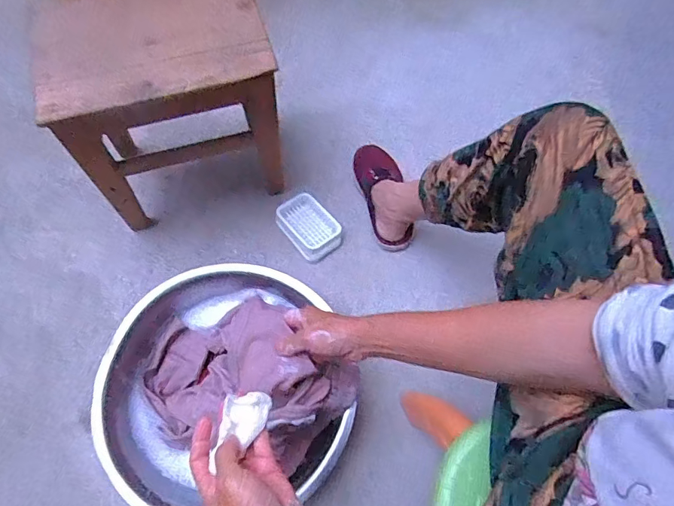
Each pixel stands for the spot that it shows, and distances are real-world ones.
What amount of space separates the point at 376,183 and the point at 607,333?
20.63 inches

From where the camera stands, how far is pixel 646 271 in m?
0.403

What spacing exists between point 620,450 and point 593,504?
0.036 m

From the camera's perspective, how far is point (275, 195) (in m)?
0.832

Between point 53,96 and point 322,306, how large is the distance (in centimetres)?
46.7

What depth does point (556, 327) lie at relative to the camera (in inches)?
15.23

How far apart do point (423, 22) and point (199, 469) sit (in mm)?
1068

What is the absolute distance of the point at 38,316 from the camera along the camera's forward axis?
723 mm

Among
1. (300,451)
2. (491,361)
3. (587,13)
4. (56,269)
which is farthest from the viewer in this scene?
(587,13)

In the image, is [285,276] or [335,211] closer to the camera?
[285,276]

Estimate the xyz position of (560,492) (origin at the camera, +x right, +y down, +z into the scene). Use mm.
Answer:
(156, 168, 317)

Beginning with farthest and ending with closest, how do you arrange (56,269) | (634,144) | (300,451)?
(634,144) → (56,269) → (300,451)

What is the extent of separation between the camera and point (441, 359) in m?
0.446

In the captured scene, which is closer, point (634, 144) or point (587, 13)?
point (634, 144)

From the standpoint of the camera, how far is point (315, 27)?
1.018 meters

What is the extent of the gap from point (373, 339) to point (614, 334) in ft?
0.703

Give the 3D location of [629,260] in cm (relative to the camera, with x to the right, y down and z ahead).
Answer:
(25.8, 0.7, 40.7)

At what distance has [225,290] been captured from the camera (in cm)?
70.5

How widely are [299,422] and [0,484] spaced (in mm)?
492

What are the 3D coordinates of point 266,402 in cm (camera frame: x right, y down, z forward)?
(-6.9, 14.6, 42.0)

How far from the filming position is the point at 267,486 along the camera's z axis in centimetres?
36.2

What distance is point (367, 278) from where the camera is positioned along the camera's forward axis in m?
0.816
